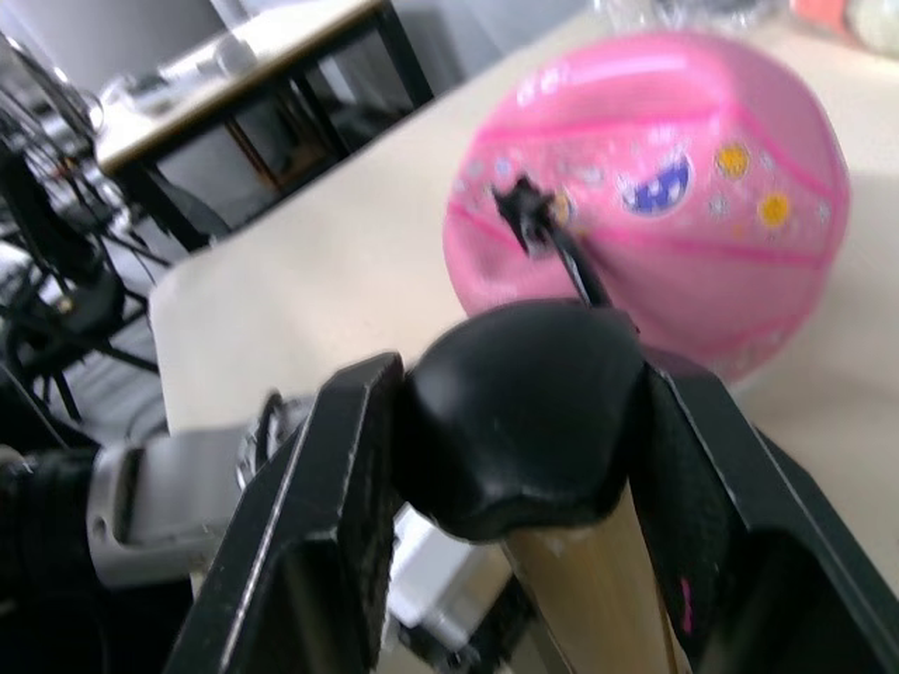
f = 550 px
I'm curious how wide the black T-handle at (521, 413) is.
Around 3.6 cm across.
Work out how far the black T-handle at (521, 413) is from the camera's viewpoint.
7.3 cm, roughly.
